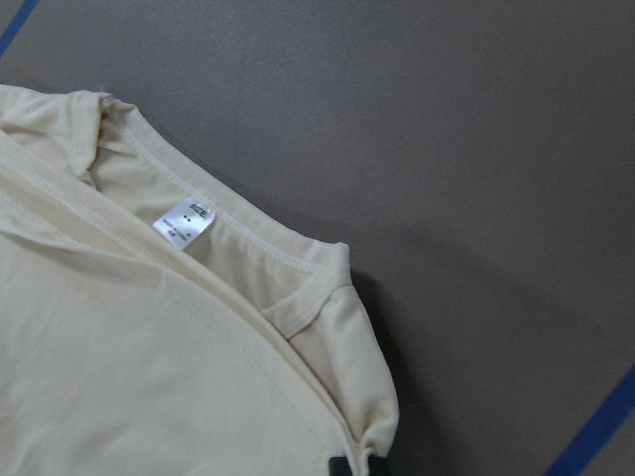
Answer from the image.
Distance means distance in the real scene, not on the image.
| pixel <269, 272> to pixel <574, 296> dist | 5.3 inches |
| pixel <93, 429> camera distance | 8.9 inches |
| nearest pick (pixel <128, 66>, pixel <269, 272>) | Pixel <269, 272> |
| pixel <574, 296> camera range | 7.7 inches |
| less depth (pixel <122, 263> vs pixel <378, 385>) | Pixel <378, 385> |
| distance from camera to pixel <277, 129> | 9.5 inches |
